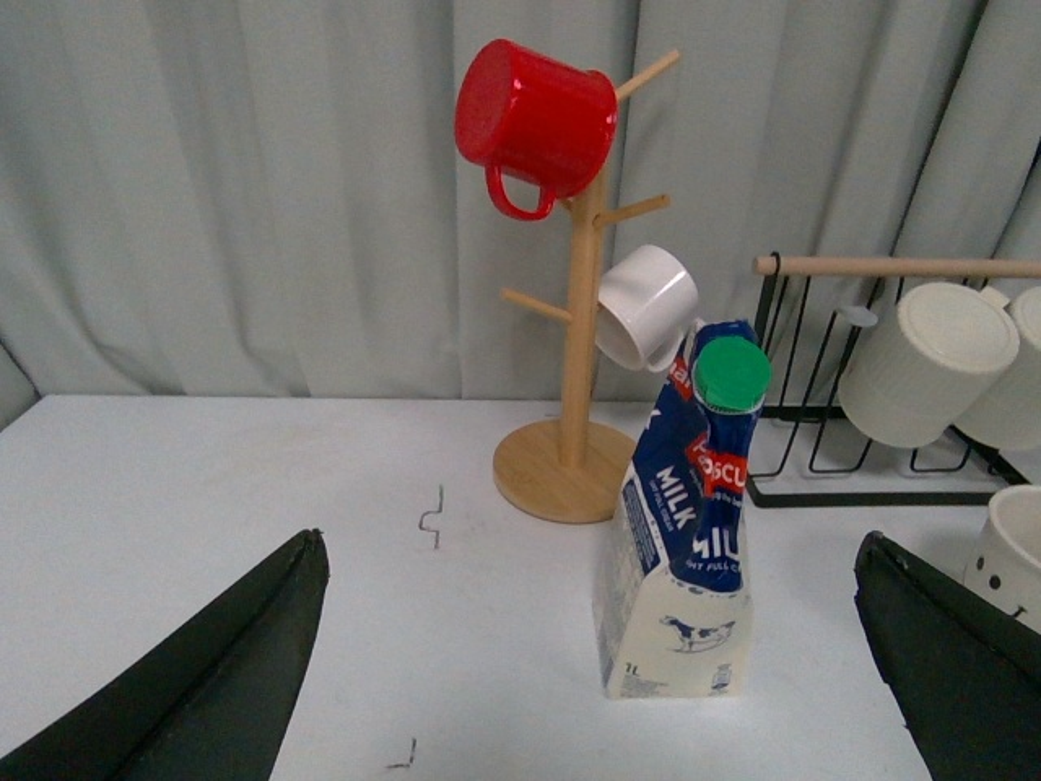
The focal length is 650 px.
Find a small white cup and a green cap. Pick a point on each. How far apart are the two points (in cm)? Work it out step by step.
Small white cup: at (648, 293), depth ≈ 45.9 cm
Green cap: at (732, 370), depth ≈ 26.8 cm
Gap across the image ≈ 6.3 cm
Depth gap = 45.9 − 26.8 = 19.1 cm
Total distance = √(gap across the image² + depth gap²) = √(6.3² + 19.1²) = 20.1 cm
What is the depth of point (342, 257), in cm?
52.2
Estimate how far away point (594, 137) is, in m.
0.359
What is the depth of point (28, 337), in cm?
57.9
